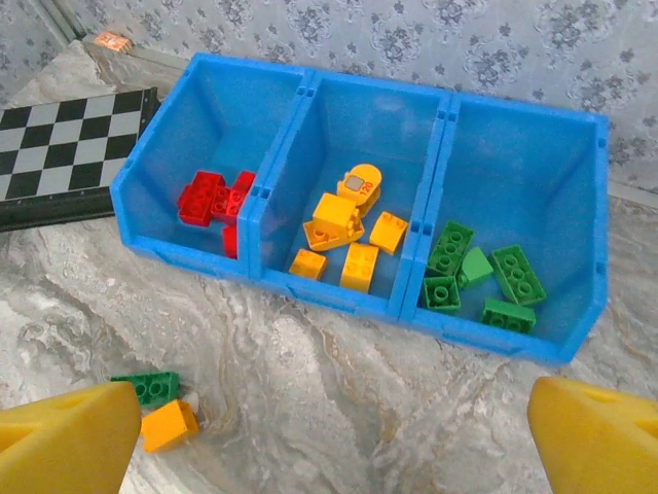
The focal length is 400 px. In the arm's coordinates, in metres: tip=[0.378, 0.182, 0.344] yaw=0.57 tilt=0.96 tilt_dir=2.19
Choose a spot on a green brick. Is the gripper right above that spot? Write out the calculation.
Green brick: at (504, 314)
Going straight down, the gripper lands at: (357, 455)
Offset right in the image: about 0.151 m
Offset up in the image: about 0.121 m
Image right, in the arm's axes = (cos(yaw), sin(yaw)) = (cos(0.57), sin(0.57)) = (0.842, 0.540)
Image up, in the arm's axes = (-sin(yaw), cos(yaw)) = (-0.540, 0.842)
Move = offset right * image right + offset up * image up = 0.151 * (0.842, 0.540) + 0.121 * (-0.540, 0.842) = (0.062, 0.183) m
Target = tip + move = (0.378, 0.182) + (0.062, 0.183) = (0.440, 0.365) m
Length of the move = sqrt(0.062^2 + 0.183^2) = 0.193 m
Lined up (within 0.02 m)? 0.193 >= 0.02, so no
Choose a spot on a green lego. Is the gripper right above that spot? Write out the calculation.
Green lego: at (519, 283)
Going straight down, the gripper lands at: (357, 455)
Offset right in the image: about 0.177 m
Offset up in the image: about 0.156 m
Image right, in the arm's axes = (cos(yaw), sin(yaw)) = (cos(0.57), sin(0.57)) = (0.842, 0.540)
Image up, in the arm's axes = (-sin(yaw), cos(yaw)) = (-0.540, 0.842)
Move = offset right * image right + offset up * image up = 0.177 * (0.842, 0.540) + 0.156 * (-0.540, 0.842) = (0.065, 0.227) m
Target = tip + move = (0.378, 0.182) + (0.065, 0.227) = (0.443, 0.409) m
Length of the move = sqrt(0.065^2 + 0.227^2) = 0.236 m
Lined up (within 0.02 m)? 0.236 >= 0.02, so no
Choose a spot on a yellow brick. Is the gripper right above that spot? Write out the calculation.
Yellow brick: at (389, 228)
Going straight down, the gripper lands at: (357, 455)
Offset right in the image: about 0.045 m
Offset up in the image: about 0.223 m
Image right, in the arm's axes = (cos(yaw), sin(yaw)) = (cos(0.57), sin(0.57)) = (0.842, 0.540)
Image up, in the arm's axes = (-sin(yaw), cos(yaw)) = (-0.540, 0.842)
Move = offset right * image right + offset up * image up = 0.045 * (0.842, 0.540) + 0.223 * (-0.540, 0.842) = (-0.083, 0.212) m
Target = tip + move = (0.378, 0.182) + (-0.083, 0.212) = (0.295, 0.394) m
Length of the move = sqrt((-0.083)^2 + 0.212^2) = 0.228 m
Lined up (within 0.02 m)? 0.228 >= 0.02, so no
